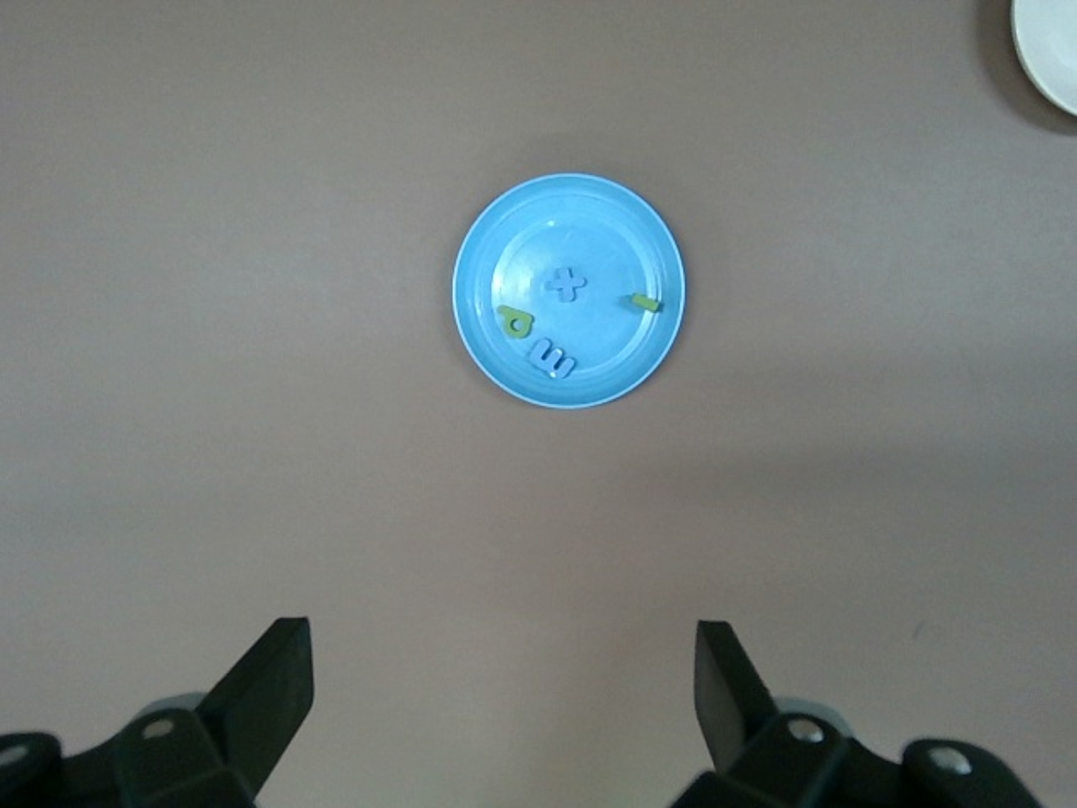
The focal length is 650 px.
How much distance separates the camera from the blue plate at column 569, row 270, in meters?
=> The depth is 0.577 m.
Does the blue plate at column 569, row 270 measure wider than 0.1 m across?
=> yes
